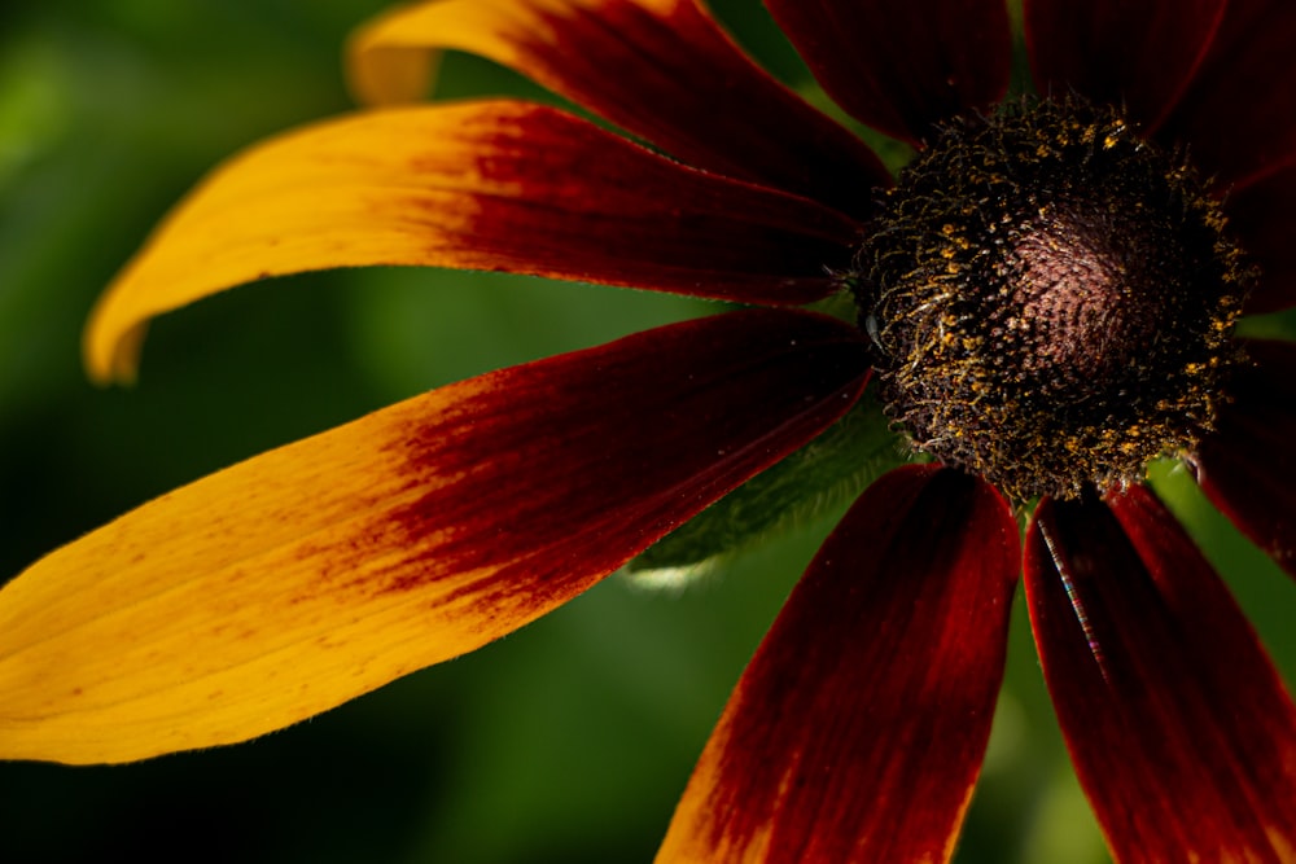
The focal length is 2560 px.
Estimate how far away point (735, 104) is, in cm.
11.4
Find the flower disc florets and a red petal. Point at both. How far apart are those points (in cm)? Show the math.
Flower disc florets: pixel (1050, 298), depth: about 11.0 cm
Red petal: pixel (469, 215), depth: about 10.9 cm
Gap across the image: about 2.5 cm
Depth gap = 11.0 - 10.9 = 0.1 cm
Straight-line distance = sqrt(gap across the image^2 + depth gap^2) = sqrt(2.5^2 + 0.1^2) = 2.5 cm
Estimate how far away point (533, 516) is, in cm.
10.9
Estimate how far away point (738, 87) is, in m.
0.114
